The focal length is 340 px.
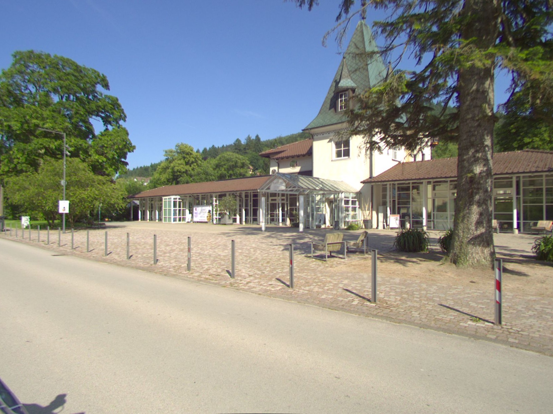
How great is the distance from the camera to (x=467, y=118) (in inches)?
354

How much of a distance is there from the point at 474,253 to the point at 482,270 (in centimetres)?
43

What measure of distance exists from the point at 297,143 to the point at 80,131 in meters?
25.9

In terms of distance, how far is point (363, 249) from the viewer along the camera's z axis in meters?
12.5

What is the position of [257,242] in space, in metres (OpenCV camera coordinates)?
(-0.88, 1.60, 15.83)

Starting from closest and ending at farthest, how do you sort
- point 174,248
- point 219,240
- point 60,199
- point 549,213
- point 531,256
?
1. point 531,256
2. point 174,248
3. point 219,240
4. point 549,213
5. point 60,199

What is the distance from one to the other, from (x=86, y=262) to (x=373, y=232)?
1655 centimetres

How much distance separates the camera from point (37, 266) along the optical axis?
979cm

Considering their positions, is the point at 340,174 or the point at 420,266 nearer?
the point at 420,266

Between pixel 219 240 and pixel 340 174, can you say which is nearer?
pixel 219 240

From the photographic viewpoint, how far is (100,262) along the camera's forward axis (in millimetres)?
11140

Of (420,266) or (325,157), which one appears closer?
(420,266)

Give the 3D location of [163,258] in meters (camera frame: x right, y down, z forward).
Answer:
(-3.77, 1.68, 11.34)

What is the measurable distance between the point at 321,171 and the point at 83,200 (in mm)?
18918

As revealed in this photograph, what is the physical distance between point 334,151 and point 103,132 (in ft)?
112

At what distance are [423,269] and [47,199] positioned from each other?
1113 inches

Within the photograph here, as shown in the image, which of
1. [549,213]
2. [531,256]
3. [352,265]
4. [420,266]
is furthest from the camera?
[549,213]

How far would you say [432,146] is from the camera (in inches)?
452

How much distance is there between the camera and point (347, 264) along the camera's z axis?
9.71m

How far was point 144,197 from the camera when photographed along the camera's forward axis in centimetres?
4547

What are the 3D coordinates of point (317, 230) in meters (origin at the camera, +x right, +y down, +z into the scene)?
(2.85, 1.59, 24.36)

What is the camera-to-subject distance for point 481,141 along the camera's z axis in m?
8.72

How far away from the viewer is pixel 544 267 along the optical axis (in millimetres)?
8778
